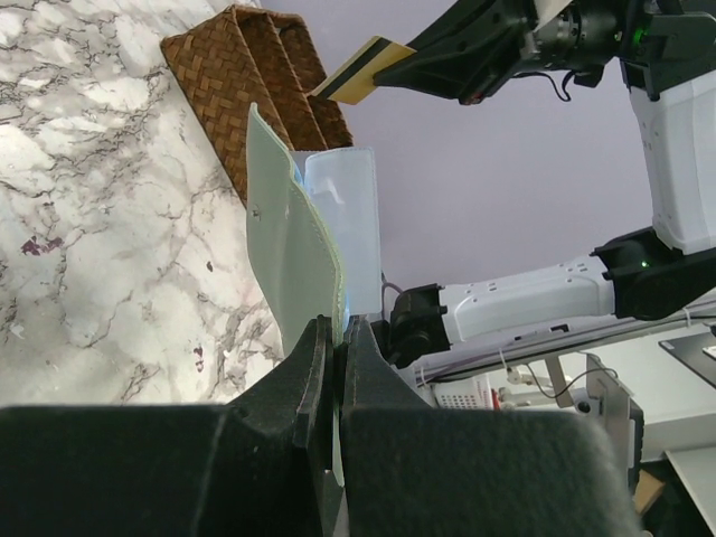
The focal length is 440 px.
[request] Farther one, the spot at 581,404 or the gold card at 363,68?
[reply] The spot at 581,404
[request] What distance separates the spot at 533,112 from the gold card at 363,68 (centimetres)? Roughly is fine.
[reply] 47 cm
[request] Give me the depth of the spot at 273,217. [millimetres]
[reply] 192 mm
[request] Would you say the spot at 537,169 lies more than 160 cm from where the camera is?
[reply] No
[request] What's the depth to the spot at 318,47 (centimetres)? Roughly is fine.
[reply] 74 cm
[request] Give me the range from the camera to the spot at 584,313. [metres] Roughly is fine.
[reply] 0.50 m
